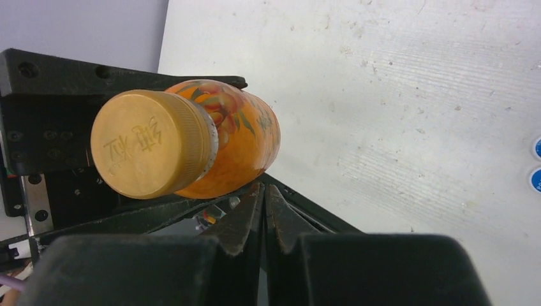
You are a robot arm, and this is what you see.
**Question:** Would turning the camera right swing it away from or toward the gold cap located at <151, 148>?
**Answer:** Away from.

**Question:** If the photo were mistakenly rotated 180 degrees and then flipped top-to-bottom, which side of centre would the orange juice bottle located at <185, 140> be on, right or left?
**Answer:** Right.

